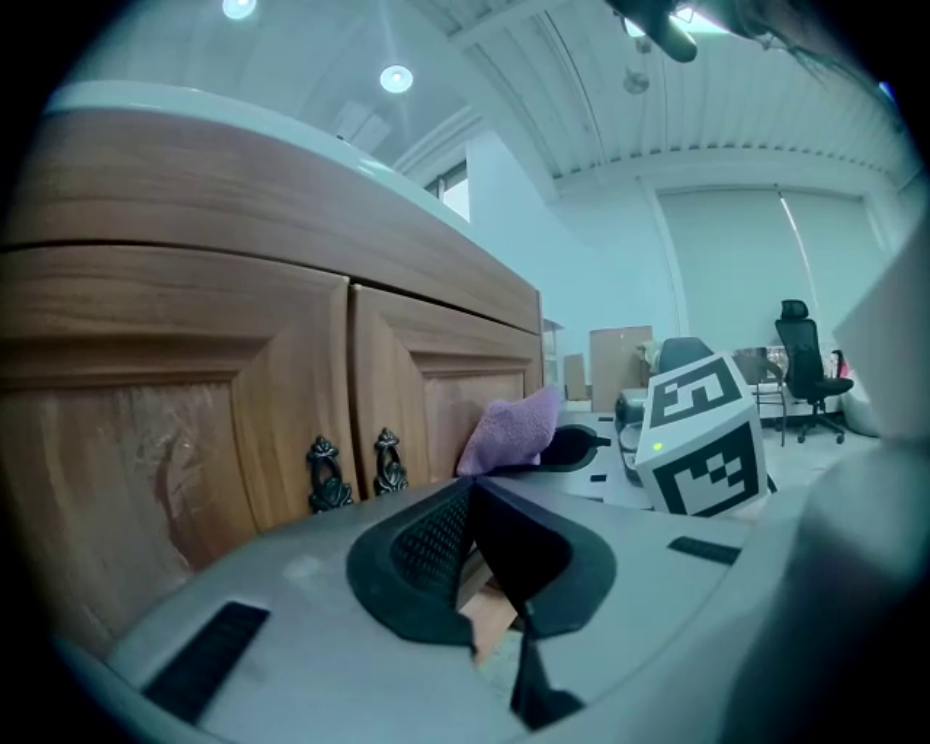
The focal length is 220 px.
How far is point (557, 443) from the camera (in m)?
0.184
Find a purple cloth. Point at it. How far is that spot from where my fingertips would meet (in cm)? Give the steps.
Where the fingertips would meet: pixel (481, 471), depth ≈ 11.0 cm
Purple cloth: pixel (512, 432), depth ≈ 15.8 cm
Ahead = object depth - fingertip depth = 15.8 - 11.0 = 4.8 cm
Right of the fingertips ≈ 2.6 cm
Down from the fingertips ≈ -0.7 cm
Straight-line distance = √(ahead² + right² + down²) = √(4.8² + 2.6² + (-0.7)²) = 5.5 cm
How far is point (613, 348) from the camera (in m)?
1.794
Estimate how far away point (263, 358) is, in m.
0.071
